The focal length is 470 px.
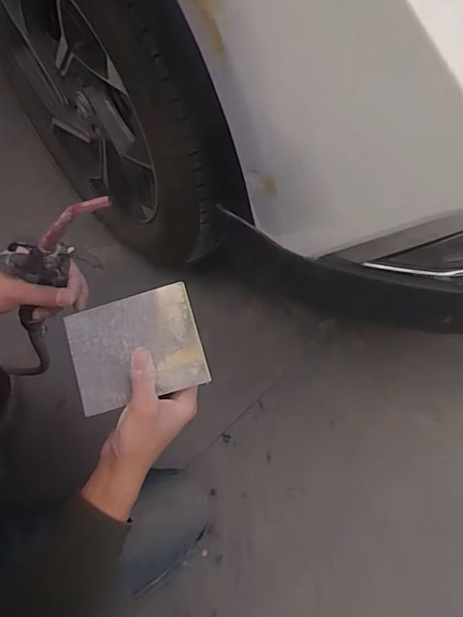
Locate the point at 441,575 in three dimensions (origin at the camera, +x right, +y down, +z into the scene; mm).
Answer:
(358, 457, 807)

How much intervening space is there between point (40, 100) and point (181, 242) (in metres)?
0.472

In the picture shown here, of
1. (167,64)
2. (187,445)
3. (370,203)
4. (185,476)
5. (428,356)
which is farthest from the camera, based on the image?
(428,356)

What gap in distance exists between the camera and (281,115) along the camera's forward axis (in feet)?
1.660

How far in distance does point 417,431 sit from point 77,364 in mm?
779

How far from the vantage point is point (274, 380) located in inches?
39.67

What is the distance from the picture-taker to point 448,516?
894 mm

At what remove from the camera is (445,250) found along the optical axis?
57.9 cm

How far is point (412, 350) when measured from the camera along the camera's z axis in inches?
40.62

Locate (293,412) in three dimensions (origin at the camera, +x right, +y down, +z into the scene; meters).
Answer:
(0.130, 0.215, 0.980)

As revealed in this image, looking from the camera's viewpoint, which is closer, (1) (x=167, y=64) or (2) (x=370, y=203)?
(2) (x=370, y=203)

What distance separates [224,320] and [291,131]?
1.838 ft

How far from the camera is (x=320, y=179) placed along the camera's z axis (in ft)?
1.731

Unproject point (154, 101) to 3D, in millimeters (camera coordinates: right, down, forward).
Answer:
(-109, -293, 669)

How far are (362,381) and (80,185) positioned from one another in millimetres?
810

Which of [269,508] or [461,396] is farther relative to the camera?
[461,396]

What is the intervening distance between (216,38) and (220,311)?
618mm

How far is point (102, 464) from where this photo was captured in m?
0.437

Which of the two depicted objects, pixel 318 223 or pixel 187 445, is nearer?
pixel 318 223

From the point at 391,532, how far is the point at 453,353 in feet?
1.286

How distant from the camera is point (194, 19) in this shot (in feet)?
1.531

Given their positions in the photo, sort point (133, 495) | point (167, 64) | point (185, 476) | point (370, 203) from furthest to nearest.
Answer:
point (185, 476)
point (167, 64)
point (370, 203)
point (133, 495)

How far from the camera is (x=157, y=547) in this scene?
0.723 meters
